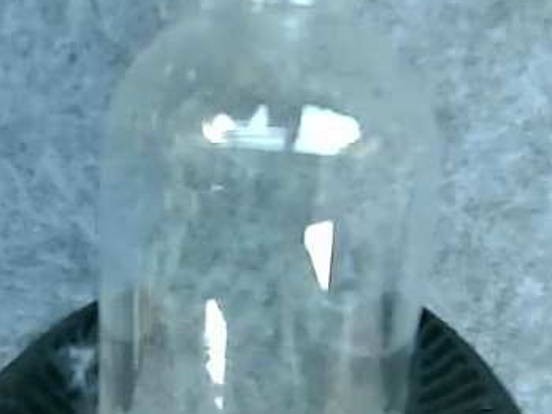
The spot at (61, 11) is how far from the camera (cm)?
9.8 cm
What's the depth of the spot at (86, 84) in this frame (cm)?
10.2 cm
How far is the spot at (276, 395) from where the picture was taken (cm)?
11.5 cm
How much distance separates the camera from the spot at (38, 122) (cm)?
10.3 cm
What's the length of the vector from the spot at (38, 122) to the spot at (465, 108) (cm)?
6.4 cm
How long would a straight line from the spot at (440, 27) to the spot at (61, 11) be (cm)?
5.5 cm
